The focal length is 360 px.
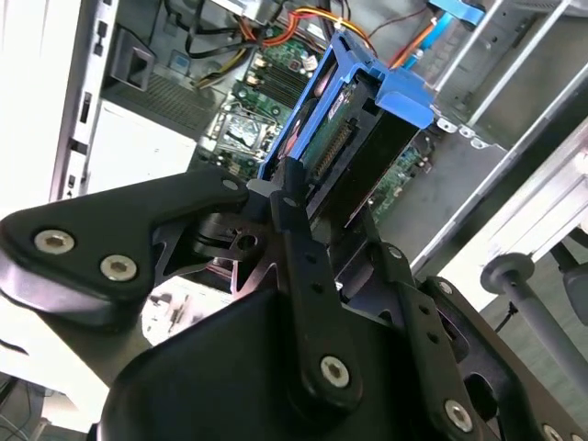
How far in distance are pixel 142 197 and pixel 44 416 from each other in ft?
9.416

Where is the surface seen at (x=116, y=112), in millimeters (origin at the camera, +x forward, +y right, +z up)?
(291, -143, 85)

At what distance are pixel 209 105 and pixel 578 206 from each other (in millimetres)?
519

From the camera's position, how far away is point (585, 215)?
51.3cm

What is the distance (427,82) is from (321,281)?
0.287 m

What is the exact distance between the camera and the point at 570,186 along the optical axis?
49.5cm

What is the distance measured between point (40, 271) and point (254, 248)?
0.196 ft

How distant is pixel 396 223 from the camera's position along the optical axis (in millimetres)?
461

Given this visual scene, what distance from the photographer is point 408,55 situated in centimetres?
34.8

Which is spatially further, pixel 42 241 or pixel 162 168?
pixel 162 168

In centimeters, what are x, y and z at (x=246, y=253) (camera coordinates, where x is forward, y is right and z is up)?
(11.2, -1.4, -1.1)

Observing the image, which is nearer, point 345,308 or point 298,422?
point 298,422

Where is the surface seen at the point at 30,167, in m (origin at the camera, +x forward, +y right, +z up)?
(0.302, -0.220, 0.043)

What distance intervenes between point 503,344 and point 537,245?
547 mm

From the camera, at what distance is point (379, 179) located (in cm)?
13.2

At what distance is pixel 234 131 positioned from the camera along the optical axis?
44.3 centimetres

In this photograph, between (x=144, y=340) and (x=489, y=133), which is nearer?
(x=144, y=340)

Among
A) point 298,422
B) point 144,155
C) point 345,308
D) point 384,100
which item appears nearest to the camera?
point 298,422

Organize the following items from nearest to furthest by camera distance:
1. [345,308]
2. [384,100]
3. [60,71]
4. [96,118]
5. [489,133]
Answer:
[345,308], [384,100], [60,71], [96,118], [489,133]

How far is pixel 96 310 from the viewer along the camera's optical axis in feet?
0.206

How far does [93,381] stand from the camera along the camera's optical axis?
0.061m

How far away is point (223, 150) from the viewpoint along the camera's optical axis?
45.6cm

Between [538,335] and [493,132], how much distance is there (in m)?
0.343
